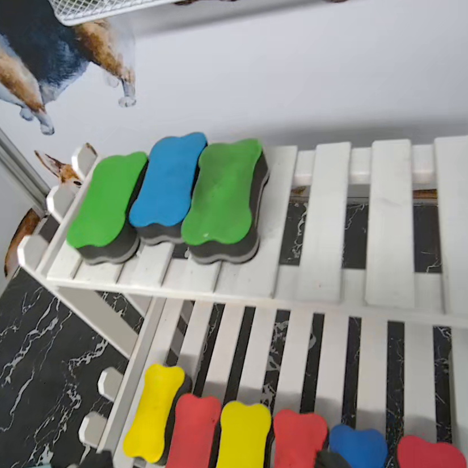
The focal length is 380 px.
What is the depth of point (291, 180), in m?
0.22
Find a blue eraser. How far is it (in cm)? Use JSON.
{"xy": [160, 207], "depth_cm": 21.6}
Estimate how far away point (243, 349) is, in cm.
34.8
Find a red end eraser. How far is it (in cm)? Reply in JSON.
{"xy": [300, 429], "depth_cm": 26.7}
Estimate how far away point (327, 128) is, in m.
0.51
